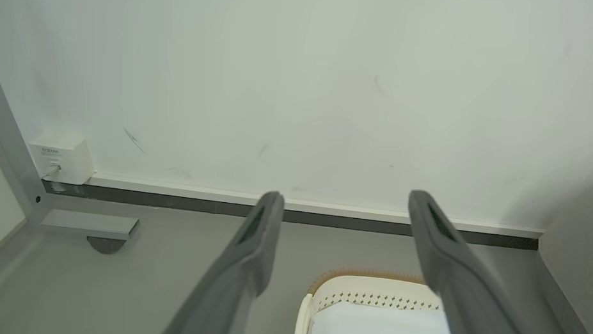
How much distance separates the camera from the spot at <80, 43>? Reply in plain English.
The image puts the spot at <80, 43> at a depth of 23.6 in.
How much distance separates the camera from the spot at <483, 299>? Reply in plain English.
The image puts the spot at <483, 299> at a depth of 2.5 in.
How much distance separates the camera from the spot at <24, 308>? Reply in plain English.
The image puts the spot at <24, 308> at a depth of 22.2 in.
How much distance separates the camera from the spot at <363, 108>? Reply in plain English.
The image puts the spot at <363, 108> at a depth of 23.8 in.
